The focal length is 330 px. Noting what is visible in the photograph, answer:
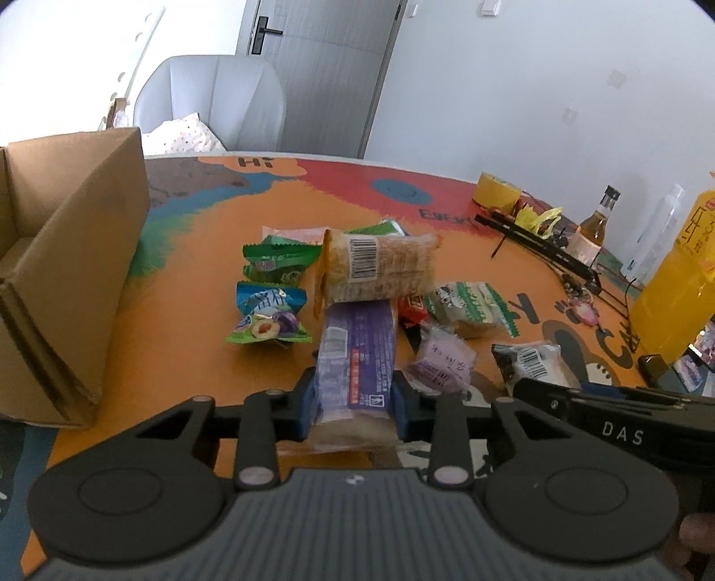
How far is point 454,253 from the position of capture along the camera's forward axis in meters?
0.357

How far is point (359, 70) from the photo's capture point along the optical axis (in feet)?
5.256

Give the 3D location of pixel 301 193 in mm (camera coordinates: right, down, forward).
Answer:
(-63, -129, 389)

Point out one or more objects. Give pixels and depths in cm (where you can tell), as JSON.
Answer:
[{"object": "open cardboard box", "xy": [67, 268]}, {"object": "grey chair", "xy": [210, 103], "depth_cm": 82.4}, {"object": "barcode", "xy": [363, 258], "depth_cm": 19.0}, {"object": "blue plum pack", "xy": [268, 317], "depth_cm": 18.7}, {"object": "purple snack pack", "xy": [358, 353], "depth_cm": 15.8}, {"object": "large yellow drink bottle", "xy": [675, 286]}]

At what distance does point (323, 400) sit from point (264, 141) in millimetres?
926

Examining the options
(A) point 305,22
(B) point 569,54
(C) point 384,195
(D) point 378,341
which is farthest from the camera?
(A) point 305,22

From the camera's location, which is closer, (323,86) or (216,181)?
(216,181)

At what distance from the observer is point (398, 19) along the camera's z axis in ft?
4.582

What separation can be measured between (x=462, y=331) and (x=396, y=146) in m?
1.609

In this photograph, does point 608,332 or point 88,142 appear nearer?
point 88,142

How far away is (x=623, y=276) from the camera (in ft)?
1.668

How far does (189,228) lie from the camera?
0.280 m

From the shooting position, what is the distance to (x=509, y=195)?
1.618 feet

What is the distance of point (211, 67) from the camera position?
77.3 cm

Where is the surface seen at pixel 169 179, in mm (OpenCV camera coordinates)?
(-233, -152, 355)

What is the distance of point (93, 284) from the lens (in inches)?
5.09

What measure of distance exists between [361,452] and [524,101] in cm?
111.9

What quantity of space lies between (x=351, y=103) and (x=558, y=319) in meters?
1.868
